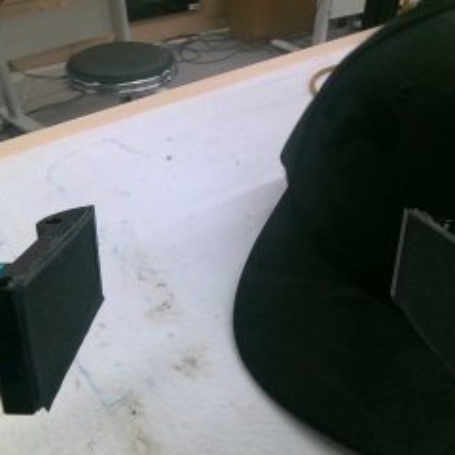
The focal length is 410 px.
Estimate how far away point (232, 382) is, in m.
0.20
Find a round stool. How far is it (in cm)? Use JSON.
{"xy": [122, 69], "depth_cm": 114.4}
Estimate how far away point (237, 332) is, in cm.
21.8
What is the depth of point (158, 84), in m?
1.16
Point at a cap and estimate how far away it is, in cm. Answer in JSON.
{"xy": [454, 127], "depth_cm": 19.6}
